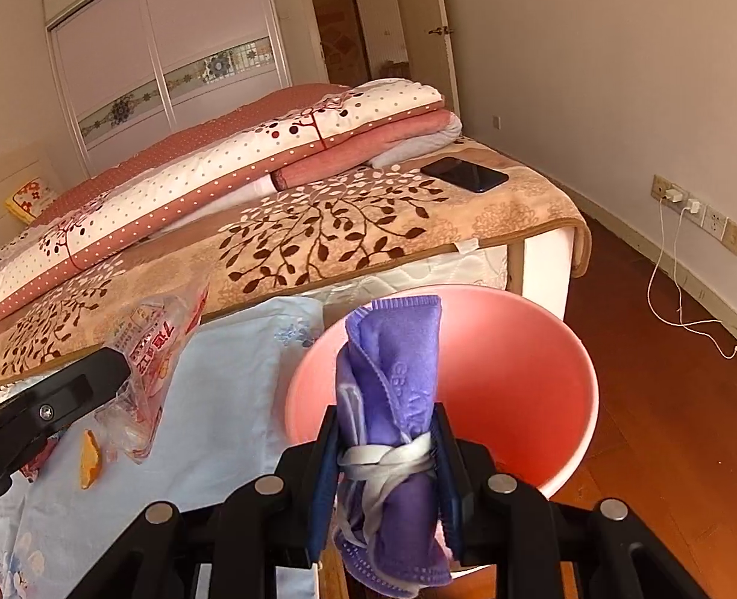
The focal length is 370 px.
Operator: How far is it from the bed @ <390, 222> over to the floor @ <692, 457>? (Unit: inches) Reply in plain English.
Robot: The distance is about 31.9 inches.
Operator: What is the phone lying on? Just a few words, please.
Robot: The patterned blanket on the bed
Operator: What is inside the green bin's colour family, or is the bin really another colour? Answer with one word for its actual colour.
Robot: Pink
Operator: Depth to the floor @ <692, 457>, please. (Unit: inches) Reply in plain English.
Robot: I'd say 20.7 inches.
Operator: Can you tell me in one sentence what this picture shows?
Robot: A gripper holds a rolled-up purple face mask tied with its white straps over a pink bin, with a bed and a wooden floor behind it.
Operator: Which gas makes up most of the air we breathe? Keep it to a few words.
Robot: Nitrogen gas
